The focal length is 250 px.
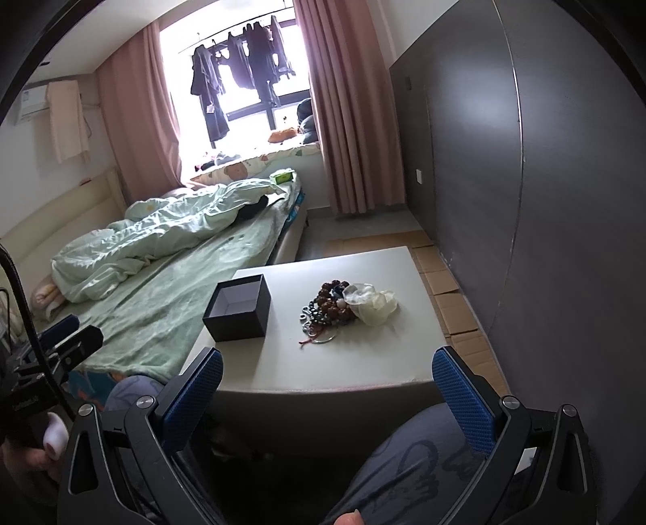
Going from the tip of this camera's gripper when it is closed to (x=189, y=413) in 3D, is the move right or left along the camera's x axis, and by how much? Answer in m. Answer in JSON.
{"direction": "left", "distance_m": 0.053}

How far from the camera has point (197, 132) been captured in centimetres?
223.3

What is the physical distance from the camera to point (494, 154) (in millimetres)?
557

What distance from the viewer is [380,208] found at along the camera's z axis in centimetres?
195.2

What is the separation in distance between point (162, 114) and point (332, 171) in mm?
1578

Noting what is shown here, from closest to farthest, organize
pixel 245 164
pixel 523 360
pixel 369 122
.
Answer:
pixel 523 360
pixel 369 122
pixel 245 164

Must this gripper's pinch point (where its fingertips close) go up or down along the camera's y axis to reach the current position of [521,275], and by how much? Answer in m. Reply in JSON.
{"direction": "up", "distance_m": 0.044}

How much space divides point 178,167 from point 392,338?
7.130 ft

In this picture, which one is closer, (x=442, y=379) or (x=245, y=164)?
(x=442, y=379)

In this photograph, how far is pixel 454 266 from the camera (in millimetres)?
1098

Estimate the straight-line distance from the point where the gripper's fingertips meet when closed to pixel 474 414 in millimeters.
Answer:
82

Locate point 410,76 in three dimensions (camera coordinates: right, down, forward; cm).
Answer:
(48.2, -114.7, 100.6)

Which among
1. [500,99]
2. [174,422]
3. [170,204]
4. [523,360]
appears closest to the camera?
[174,422]

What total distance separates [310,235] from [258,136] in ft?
5.088

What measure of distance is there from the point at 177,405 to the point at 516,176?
76.9 centimetres

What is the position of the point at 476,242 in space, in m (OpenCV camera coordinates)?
(0.577, -0.136, 0.824)

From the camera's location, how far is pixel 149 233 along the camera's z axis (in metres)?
0.884

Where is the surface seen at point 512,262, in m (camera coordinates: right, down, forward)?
(0.555, -0.047, 0.591)

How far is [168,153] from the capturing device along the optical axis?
1.600 metres

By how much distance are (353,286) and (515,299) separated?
21.37 inches

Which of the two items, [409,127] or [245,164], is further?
[245,164]

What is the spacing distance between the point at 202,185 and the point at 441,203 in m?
1.831

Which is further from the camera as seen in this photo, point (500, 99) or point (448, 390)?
point (500, 99)

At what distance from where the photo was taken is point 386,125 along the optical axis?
5.053 ft

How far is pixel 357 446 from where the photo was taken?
38.4 centimetres

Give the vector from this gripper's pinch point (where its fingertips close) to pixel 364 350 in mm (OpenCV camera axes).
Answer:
(55, 69, 221)

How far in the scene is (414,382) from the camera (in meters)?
0.281
